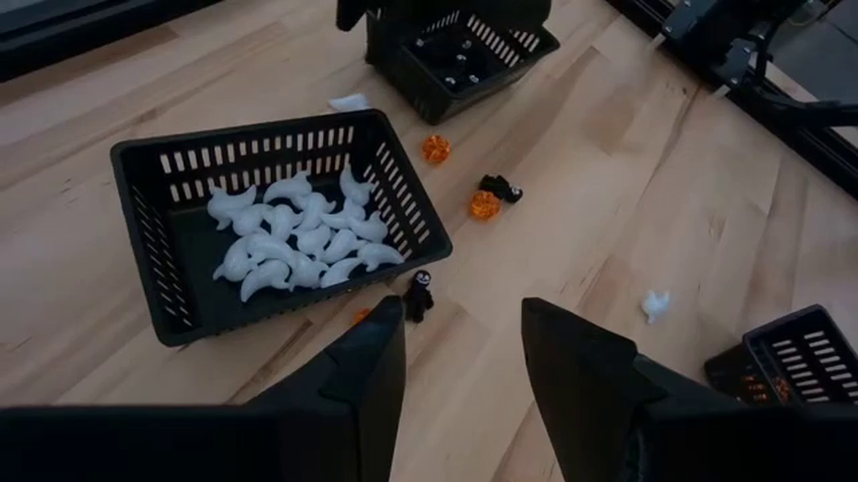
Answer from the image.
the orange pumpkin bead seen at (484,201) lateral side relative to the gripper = right
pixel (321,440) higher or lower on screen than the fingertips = lower
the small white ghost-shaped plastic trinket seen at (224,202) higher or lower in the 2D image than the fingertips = higher
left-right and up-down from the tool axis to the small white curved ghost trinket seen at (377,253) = 4.6 cm left and 4.7 cm down
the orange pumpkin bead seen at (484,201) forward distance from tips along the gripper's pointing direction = 24.3 cm
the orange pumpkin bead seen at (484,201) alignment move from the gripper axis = 3.1 cm right and 3.1 cm down
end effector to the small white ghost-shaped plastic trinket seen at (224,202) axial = 16.1 cm
